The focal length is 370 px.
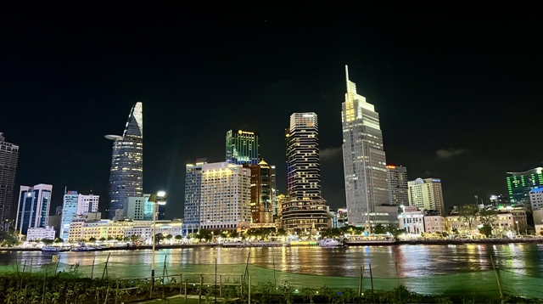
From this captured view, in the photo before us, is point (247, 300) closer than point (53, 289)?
Yes

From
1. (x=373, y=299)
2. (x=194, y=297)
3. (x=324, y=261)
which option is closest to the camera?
(x=373, y=299)

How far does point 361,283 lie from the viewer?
1878 centimetres

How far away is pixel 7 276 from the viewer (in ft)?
88.0

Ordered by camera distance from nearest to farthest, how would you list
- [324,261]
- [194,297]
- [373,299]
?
[373,299]
[194,297]
[324,261]

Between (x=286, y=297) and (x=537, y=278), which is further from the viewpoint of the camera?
(x=537, y=278)

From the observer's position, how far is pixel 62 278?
2517 cm

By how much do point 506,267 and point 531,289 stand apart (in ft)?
135

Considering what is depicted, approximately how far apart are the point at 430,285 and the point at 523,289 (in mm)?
4935

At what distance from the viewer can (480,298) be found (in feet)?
62.7

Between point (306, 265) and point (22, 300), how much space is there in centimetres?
5044

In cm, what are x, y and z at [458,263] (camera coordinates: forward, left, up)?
(6400, -3226, -1924)

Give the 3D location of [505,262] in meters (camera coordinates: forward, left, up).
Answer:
(63.94, -40.27, -19.08)

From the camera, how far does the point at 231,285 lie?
2267 centimetres

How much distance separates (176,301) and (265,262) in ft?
183

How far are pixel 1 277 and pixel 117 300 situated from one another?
12382 millimetres

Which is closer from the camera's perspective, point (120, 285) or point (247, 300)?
point (247, 300)

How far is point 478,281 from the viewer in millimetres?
22359

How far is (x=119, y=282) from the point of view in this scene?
22.9 m

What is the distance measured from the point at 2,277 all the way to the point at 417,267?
2071 inches

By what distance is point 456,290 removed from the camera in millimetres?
20375

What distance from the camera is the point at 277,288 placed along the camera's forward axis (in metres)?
22.7

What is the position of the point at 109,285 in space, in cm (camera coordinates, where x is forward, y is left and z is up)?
(2173, 947, -783)
